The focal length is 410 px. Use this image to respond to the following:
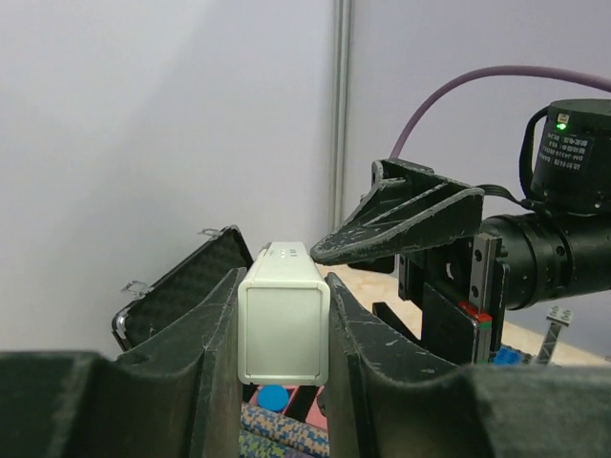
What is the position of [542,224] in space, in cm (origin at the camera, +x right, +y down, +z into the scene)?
(14.3, -0.3, 25.5)

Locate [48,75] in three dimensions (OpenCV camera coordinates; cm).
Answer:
(-33.1, -19.7, 50.8)

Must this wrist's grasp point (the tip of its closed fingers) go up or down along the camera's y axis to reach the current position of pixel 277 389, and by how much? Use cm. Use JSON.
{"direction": "down", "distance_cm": 23.9}

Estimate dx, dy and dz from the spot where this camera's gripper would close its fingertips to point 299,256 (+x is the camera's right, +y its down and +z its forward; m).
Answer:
(0.006, -0.009, 0.004)

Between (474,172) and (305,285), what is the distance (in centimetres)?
83.6

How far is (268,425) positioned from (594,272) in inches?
18.54

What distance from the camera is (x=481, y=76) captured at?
0.78 metres

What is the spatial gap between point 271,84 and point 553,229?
0.68m

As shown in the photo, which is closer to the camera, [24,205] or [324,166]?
[24,205]

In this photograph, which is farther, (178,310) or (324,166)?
(324,166)

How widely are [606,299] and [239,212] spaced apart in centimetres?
72.5

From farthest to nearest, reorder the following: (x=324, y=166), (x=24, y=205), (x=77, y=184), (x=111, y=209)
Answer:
(x=324, y=166), (x=111, y=209), (x=77, y=184), (x=24, y=205)

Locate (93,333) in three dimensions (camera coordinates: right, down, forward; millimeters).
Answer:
(-352, 173, 659)

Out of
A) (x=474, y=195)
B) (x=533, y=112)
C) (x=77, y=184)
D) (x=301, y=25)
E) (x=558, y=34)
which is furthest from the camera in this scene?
(x=301, y=25)

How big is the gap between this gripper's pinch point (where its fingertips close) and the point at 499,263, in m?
0.12

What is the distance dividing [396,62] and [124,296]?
717 mm

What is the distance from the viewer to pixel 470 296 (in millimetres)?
231

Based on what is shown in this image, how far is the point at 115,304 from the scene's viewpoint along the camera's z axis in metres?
0.68

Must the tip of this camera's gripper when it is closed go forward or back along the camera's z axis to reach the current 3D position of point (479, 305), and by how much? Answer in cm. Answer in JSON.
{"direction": "forward", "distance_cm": 7.2}

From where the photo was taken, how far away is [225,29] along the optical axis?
70.2cm

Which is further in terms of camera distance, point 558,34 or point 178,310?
point 558,34

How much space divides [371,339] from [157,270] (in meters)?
0.70

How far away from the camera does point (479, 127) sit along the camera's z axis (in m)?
0.83

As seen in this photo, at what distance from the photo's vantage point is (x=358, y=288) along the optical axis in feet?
3.15

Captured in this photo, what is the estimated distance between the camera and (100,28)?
0.54 m

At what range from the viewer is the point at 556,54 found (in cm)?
70.9

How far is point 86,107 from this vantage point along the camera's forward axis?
55.6 centimetres
